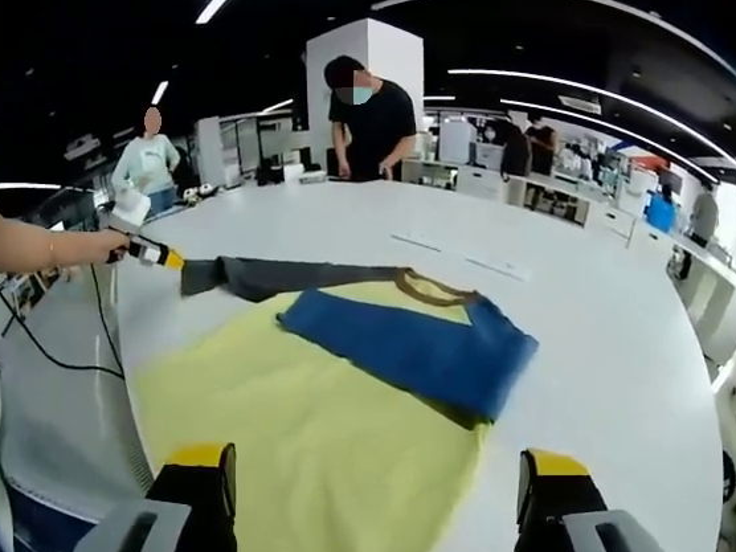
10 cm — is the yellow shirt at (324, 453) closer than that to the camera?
No.
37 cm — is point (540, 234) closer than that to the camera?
No.
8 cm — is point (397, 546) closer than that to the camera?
No.
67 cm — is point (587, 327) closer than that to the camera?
Yes.
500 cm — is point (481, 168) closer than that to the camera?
Yes.
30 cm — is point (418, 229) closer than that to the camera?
No.
